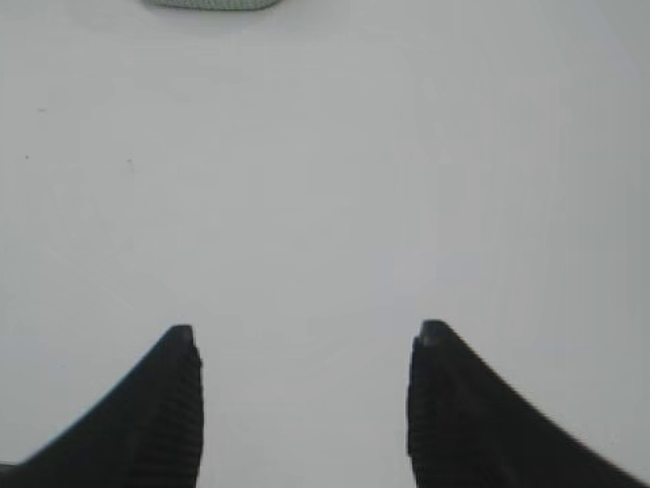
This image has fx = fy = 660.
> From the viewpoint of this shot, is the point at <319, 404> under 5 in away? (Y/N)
N
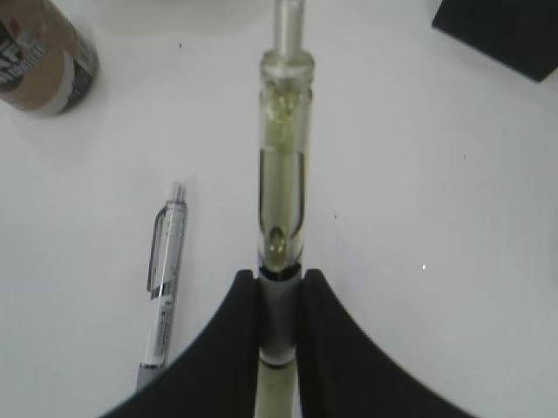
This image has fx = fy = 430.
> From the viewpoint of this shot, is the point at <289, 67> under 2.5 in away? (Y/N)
N
